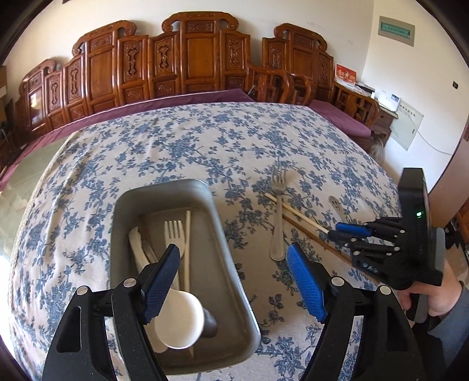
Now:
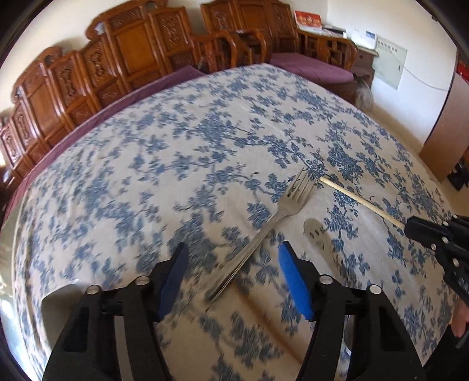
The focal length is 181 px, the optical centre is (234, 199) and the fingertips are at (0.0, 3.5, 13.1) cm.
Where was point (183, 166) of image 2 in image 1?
[259, 152]
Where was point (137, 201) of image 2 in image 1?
[226, 160]
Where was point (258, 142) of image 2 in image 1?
[303, 154]
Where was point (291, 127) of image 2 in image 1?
[323, 152]
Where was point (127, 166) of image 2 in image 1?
[213, 140]
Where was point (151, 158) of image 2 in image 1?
[234, 141]
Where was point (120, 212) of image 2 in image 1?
[211, 163]
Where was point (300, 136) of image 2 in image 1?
[328, 158]
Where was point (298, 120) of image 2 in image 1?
[328, 149]
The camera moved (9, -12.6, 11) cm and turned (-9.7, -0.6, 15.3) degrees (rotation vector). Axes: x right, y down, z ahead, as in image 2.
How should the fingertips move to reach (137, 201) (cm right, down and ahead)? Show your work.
Same point in image 1: (226, 160)
Lens distortion: too large to triangulate
Depth by eye ≈ 21.7 cm
Right of the camera ≈ -13.0 cm
Down from the camera ≈ 0.3 cm
From the fingertips = (right, down, depth) - fingertips = (-13.0, 0.3, 21.7) - (0.0, 3.5, 13.1) = (-13.0, -3.2, 8.6) cm
Between the fingers? no
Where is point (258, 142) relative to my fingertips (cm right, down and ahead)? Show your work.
Same point in image 1: (303, 154)
Lens distortion: too large to triangulate
Depth by eye ≈ 25.2 cm
Right of the camera ≈ 3.5 cm
Down from the camera ≈ -8.2 cm
From the fingertips = (right, down, depth) - fingertips = (3.5, -8.2, 25.2) - (0.0, 3.5, 13.1) = (3.5, -11.7, 12.1) cm
Between the fingers? no
